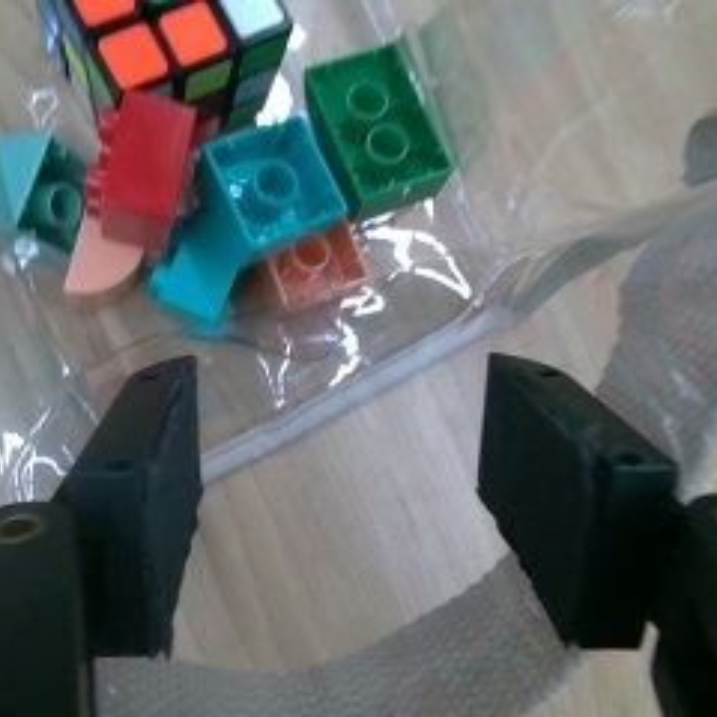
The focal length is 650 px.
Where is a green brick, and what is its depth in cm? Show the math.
Location: (380, 126)
Opposite edges: (349, 59), (405, 203)
Span in the image = √((405 − 349)² + (203 − 59)²) = 155 px
Actual span ≈ 4.9 cm
Depth = focal length × actual span ÷ span in the image = 650 × 4.9 ÷ 155 = 20.5 cm
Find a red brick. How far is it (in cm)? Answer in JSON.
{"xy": [144, 159], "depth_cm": 16.3}
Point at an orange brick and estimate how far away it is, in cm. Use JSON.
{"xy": [315, 261], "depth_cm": 21.2}
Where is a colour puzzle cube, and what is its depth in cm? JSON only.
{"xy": [171, 46], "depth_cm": 17.3}
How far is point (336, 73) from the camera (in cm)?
20.4
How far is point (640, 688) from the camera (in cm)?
25.7
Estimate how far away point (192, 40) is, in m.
0.174
